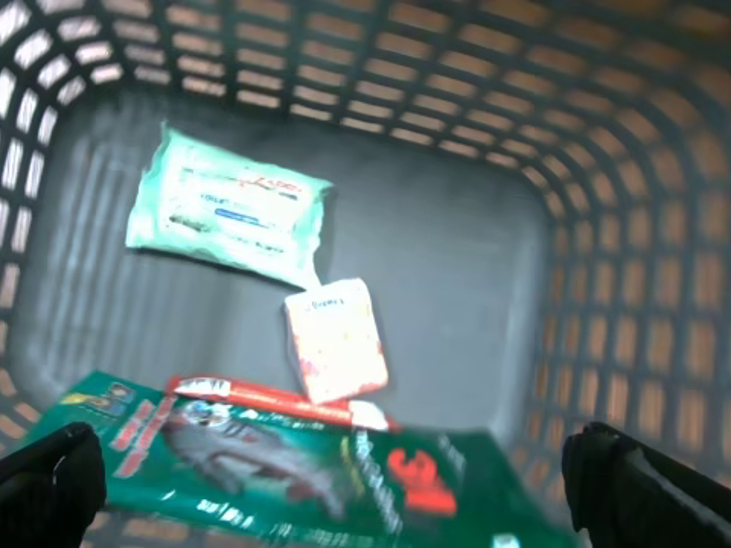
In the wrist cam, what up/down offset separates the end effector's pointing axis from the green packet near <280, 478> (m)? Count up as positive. -0.133
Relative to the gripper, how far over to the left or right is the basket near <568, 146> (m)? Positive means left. -0.144
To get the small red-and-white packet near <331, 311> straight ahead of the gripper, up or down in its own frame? down
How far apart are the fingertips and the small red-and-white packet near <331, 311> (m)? 0.234
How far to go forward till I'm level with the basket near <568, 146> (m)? 0.245
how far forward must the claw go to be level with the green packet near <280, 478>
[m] 0.110
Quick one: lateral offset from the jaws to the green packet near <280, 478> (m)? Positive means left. 0.030
